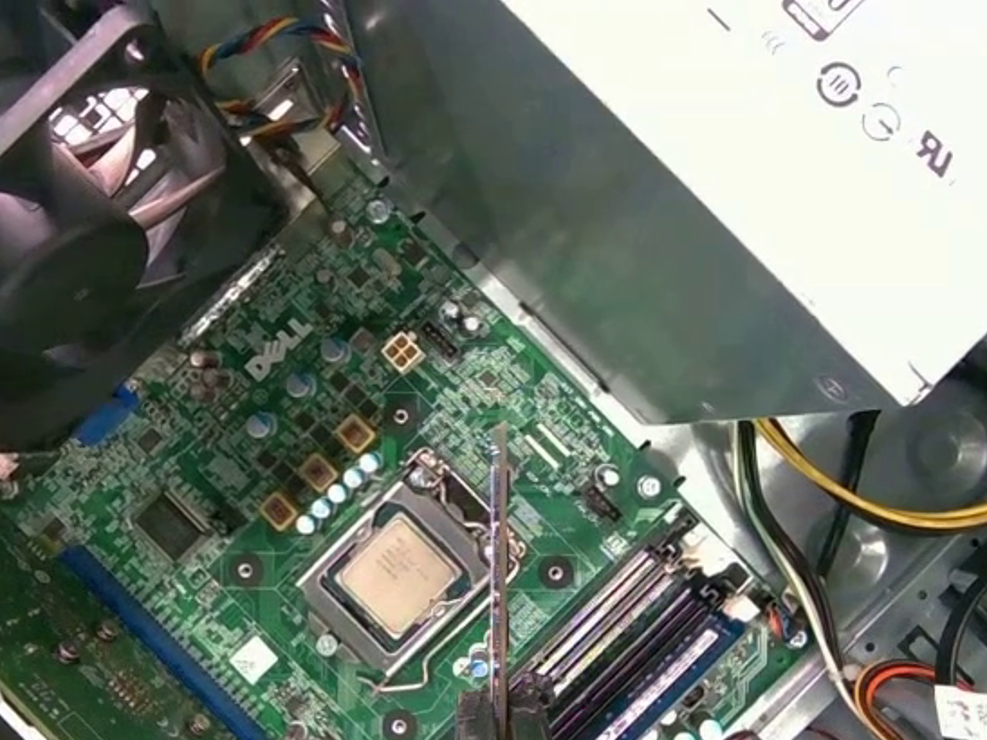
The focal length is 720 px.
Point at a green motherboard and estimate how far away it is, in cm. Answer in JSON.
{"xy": [284, 502], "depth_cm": 23.8}
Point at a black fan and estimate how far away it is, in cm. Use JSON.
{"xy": [44, 260], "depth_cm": 13.4}
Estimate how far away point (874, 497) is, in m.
0.255
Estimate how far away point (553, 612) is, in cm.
24.6
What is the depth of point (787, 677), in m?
0.251
